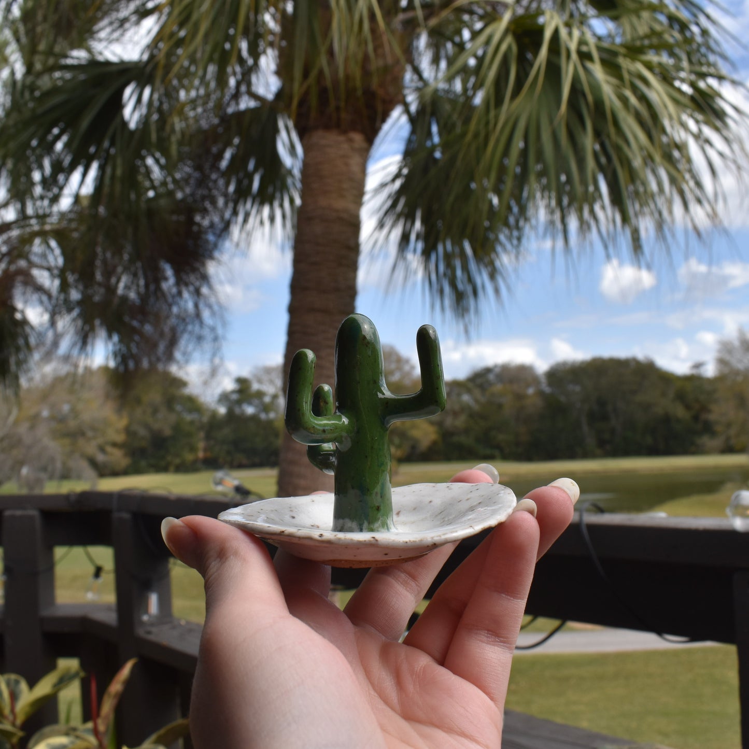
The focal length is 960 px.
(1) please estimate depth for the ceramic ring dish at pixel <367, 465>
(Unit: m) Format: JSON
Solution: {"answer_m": 0.341}
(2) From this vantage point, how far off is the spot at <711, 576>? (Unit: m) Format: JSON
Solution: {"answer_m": 0.447}
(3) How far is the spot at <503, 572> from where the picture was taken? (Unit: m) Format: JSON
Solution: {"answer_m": 0.339}
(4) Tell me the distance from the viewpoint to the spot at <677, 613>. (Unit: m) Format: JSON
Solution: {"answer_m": 0.461}
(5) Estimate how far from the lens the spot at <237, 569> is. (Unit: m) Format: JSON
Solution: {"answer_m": 0.317}
